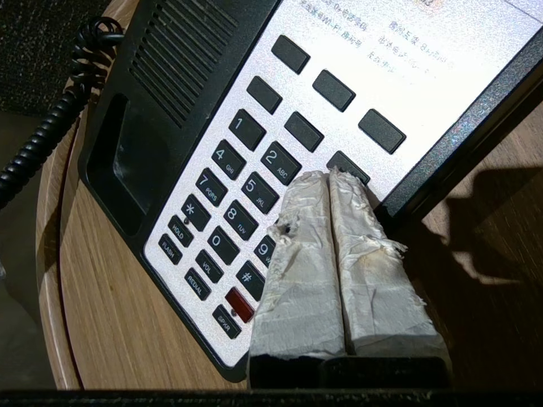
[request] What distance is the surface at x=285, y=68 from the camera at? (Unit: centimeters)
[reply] about 13.0 cm
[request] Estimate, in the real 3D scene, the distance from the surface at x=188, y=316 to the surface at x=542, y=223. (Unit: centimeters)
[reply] about 15.5 cm
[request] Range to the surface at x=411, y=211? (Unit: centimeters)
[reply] about 11.4 cm
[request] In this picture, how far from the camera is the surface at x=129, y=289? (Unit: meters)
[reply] about 0.243 m
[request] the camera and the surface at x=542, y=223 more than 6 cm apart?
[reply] yes
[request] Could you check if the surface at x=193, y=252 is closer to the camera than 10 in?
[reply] yes
